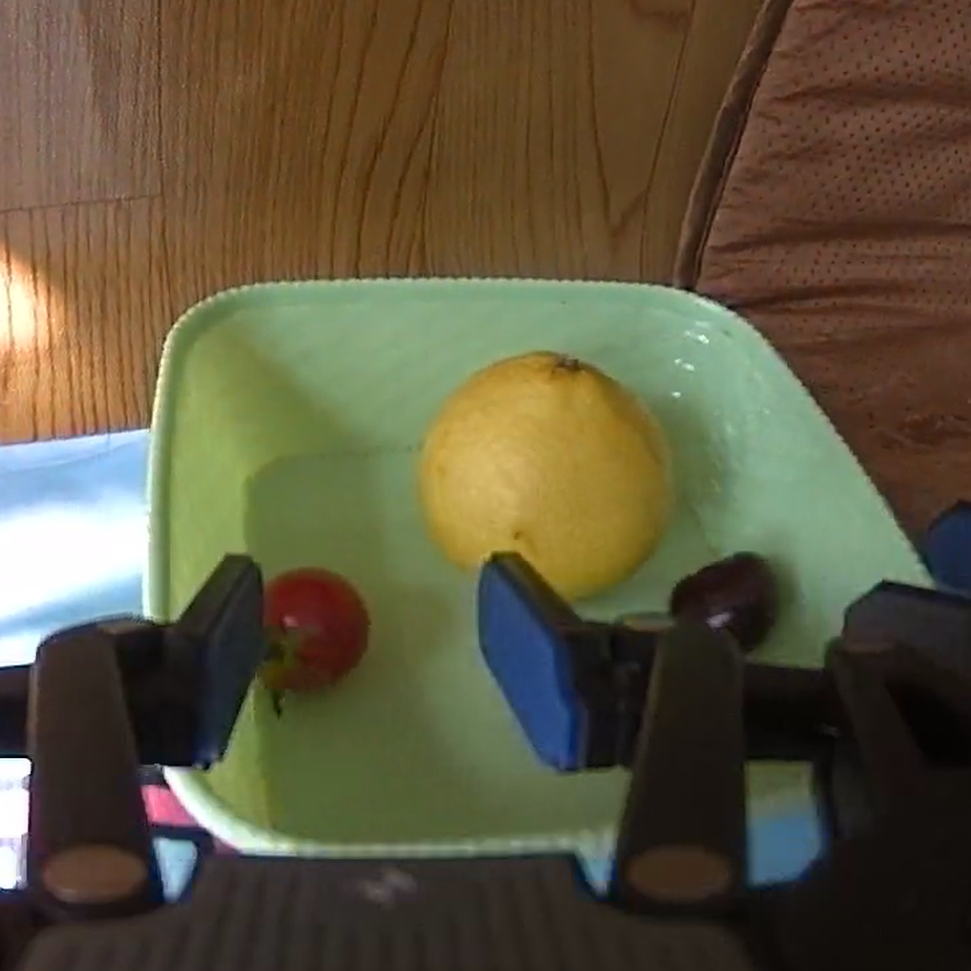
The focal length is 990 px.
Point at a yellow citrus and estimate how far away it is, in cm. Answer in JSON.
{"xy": [546, 472], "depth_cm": 22.4}
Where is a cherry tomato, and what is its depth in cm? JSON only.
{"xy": [317, 625], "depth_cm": 21.4}
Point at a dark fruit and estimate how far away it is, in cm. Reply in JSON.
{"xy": [729, 595], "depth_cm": 23.0}
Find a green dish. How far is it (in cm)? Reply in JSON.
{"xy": [217, 366], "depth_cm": 26.3}
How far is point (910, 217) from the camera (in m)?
0.375
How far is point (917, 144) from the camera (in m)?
0.352
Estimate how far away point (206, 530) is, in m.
0.231
